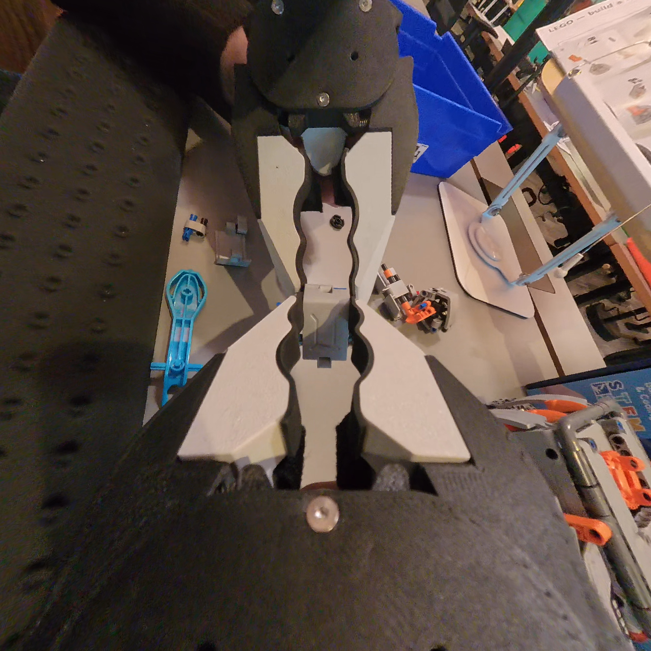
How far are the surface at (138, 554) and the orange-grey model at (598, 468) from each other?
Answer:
~205 millimetres
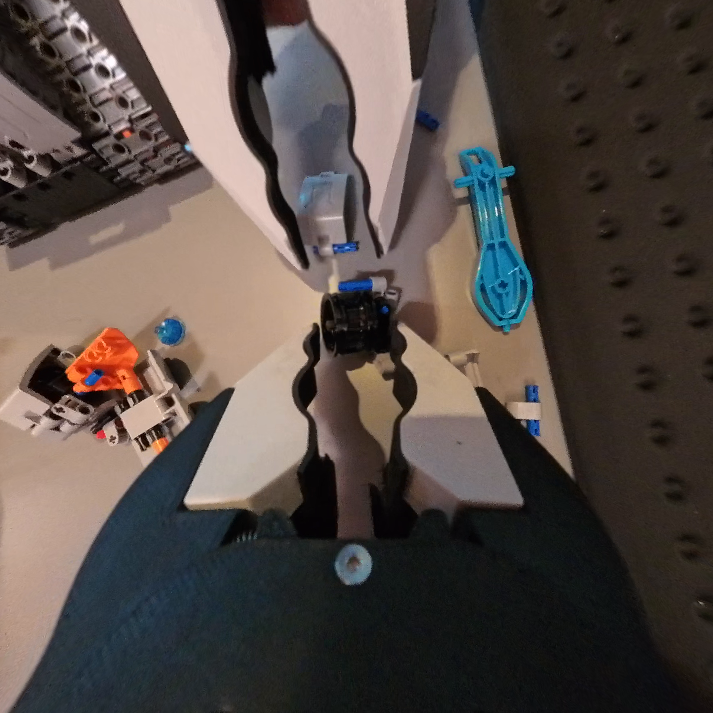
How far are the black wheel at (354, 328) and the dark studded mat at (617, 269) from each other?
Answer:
~115 millimetres
